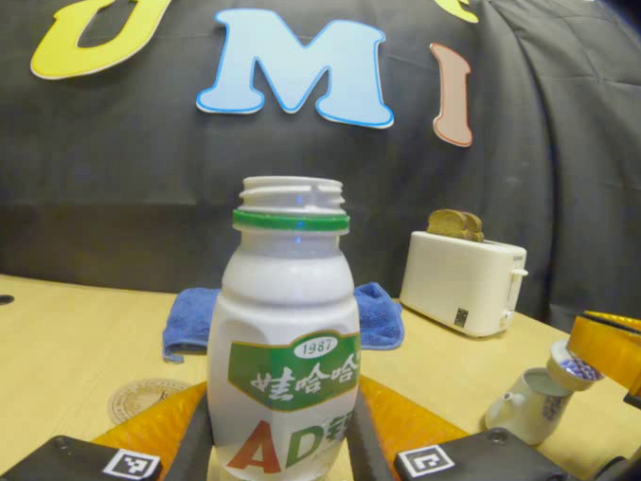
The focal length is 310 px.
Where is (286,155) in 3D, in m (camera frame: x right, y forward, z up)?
(-0.061, 0.555, 0.181)

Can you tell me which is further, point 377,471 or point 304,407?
point 304,407

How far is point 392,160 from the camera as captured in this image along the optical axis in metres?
0.62

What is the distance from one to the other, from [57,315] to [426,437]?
0.53 metres

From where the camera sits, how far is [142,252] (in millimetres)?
526

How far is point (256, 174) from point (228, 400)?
1.665ft

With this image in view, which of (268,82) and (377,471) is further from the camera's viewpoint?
(268,82)

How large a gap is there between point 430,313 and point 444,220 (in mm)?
213

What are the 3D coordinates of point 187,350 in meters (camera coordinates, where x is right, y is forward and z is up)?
(-0.161, 0.333, -0.156)

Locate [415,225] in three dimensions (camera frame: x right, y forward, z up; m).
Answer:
(0.212, 0.662, 0.038)

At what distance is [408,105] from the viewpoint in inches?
24.16

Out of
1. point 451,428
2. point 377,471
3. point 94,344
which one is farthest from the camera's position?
point 94,344

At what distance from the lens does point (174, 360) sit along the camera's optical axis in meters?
0.30

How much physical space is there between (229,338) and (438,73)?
2.689ft

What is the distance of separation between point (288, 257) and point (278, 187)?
0.94 inches

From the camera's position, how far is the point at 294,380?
0.09 m

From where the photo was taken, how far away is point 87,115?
43.5 cm

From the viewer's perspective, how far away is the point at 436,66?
2.041 feet

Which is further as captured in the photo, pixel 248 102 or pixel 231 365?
pixel 248 102

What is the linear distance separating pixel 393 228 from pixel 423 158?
19.5 cm

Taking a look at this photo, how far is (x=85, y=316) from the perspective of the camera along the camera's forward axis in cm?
36.8

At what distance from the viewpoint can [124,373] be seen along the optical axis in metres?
0.25

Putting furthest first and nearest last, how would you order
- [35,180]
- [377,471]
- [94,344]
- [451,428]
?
[35,180] > [94,344] > [451,428] > [377,471]
